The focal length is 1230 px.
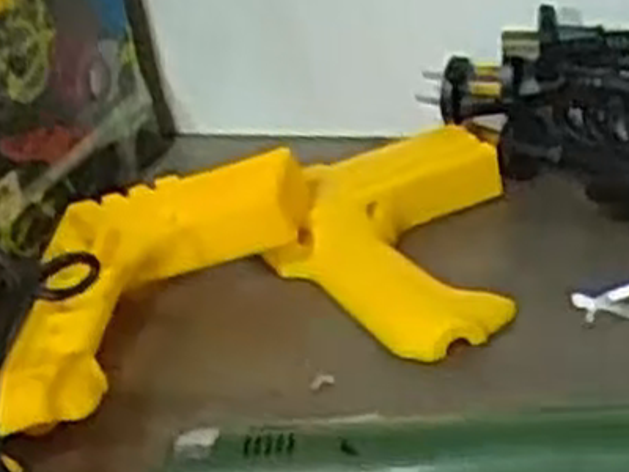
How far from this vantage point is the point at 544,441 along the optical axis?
1.193 ft

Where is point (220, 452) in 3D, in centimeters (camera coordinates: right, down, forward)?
(-2.9, 6.7, 38.0)

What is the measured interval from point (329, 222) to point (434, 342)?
0.096 metres

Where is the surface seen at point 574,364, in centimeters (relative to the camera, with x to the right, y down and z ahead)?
(10.2, 5.0, 48.1)

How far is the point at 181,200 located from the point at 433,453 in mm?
222

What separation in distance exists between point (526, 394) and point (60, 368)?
0.179m

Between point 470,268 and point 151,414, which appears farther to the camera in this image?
point 470,268

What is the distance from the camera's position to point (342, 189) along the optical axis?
0.570 meters

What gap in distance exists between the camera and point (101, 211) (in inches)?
22.89

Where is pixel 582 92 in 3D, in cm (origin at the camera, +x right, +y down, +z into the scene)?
(12.2, -6.5, 56.2)

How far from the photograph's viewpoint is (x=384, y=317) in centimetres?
50.2

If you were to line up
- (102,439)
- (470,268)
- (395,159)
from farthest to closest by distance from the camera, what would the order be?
(395,159) > (470,268) > (102,439)

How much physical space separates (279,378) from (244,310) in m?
0.059

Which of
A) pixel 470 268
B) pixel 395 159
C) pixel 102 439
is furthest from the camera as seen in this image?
pixel 395 159

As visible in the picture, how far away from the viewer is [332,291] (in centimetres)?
52.6

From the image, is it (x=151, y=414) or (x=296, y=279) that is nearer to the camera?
(x=151, y=414)

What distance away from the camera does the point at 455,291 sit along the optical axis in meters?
0.491

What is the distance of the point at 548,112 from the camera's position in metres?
0.574

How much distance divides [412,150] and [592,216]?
0.096m

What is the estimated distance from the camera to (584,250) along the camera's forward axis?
1.757 feet

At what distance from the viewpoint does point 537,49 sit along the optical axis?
54.4 centimetres

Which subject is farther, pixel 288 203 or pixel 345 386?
pixel 288 203

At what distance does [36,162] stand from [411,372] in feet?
0.709
